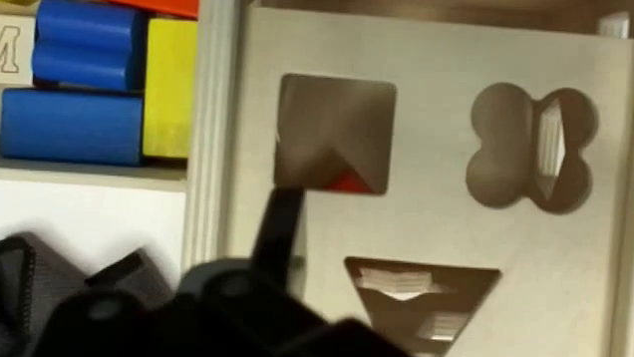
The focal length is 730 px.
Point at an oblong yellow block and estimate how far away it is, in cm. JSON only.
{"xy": [171, 87], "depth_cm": 31.0}
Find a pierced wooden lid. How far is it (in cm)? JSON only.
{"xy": [430, 168], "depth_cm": 19.4}
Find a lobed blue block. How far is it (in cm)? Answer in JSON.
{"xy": [86, 42], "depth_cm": 30.9}
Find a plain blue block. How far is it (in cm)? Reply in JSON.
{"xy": [72, 125], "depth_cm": 31.4}
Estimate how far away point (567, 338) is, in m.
0.20
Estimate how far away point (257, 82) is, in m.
0.19
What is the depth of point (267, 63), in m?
0.19
